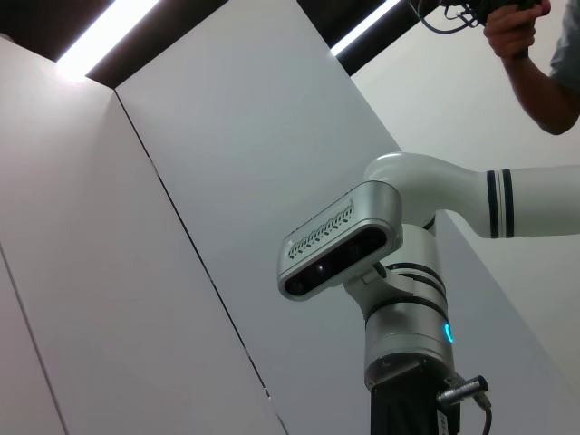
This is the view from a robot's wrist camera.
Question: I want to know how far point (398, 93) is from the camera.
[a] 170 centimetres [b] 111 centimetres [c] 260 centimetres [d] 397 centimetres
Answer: c

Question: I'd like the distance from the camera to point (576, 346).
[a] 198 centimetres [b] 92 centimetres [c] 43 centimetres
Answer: a

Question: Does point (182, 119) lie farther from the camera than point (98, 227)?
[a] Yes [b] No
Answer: a

